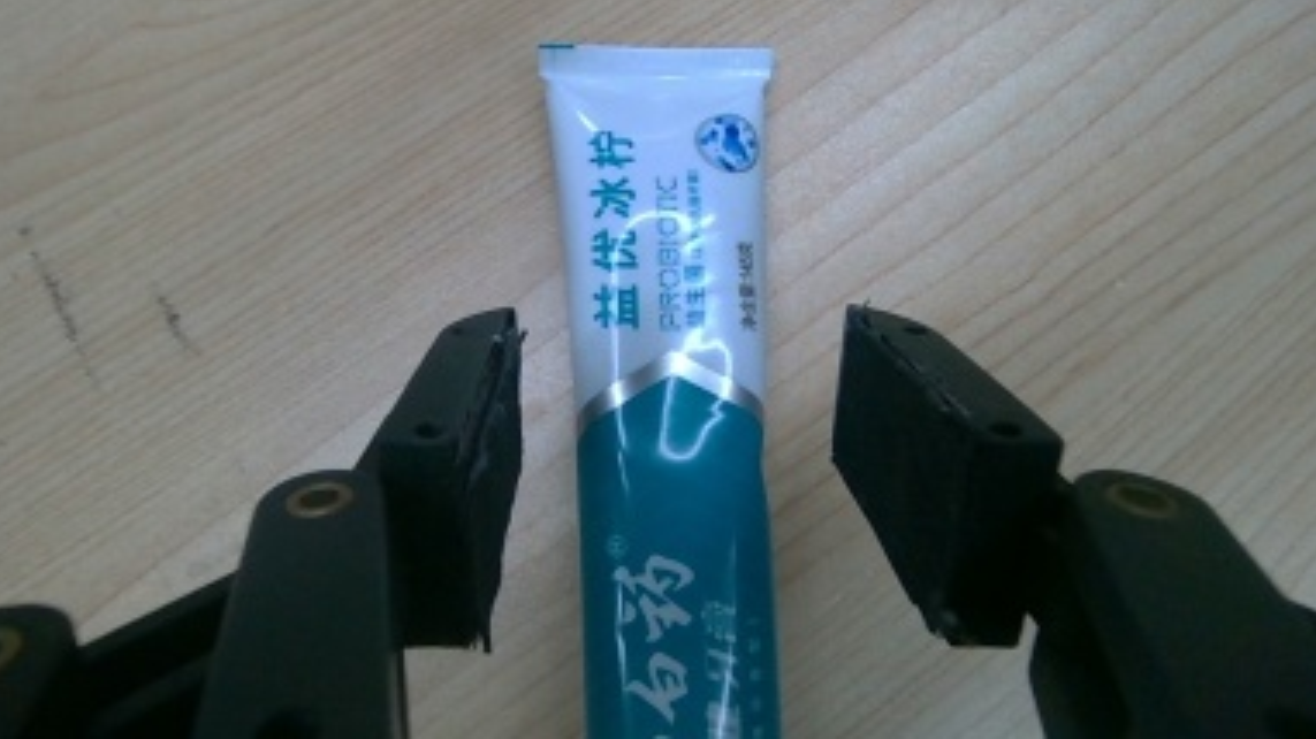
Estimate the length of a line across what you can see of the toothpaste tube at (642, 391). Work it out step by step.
Real size: about 3.2 cm
Opposite edges: (578, 392), (761, 390)
Size in the image = sqrt((761 - 578)^2 + (392 - 390)^2) = 183 px
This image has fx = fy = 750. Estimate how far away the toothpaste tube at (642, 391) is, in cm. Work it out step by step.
Depth = focal length * real size / size in the image = 750 * 3.2 / 183 = 13.1 cm
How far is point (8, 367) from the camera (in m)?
0.162
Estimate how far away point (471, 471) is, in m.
0.076
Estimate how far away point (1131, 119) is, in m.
0.146
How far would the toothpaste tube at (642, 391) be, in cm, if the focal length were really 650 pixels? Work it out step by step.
Depth = focal length * real size / size in the image = 650 * 3.2 / 183 = 11.4 cm
